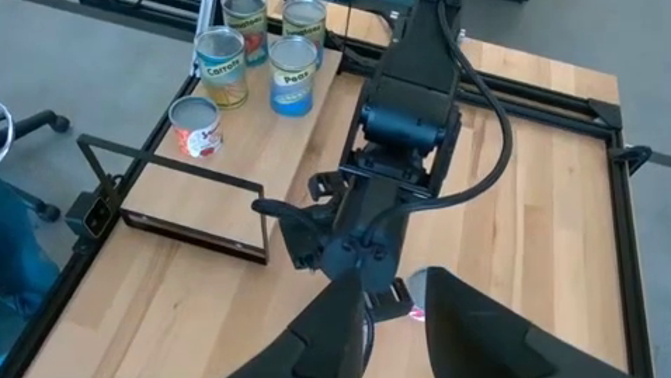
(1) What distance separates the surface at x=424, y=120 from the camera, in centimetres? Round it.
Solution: Around 34 centimetres
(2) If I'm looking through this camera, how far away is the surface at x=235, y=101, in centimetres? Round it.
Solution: Around 71 centimetres
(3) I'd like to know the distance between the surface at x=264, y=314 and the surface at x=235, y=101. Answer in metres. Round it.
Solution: Around 0.33 metres
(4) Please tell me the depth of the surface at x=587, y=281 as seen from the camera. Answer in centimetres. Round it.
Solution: Around 65 centimetres
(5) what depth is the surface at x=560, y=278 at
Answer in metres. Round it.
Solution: Around 0.64 metres
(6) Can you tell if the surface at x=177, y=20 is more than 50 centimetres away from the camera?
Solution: Yes
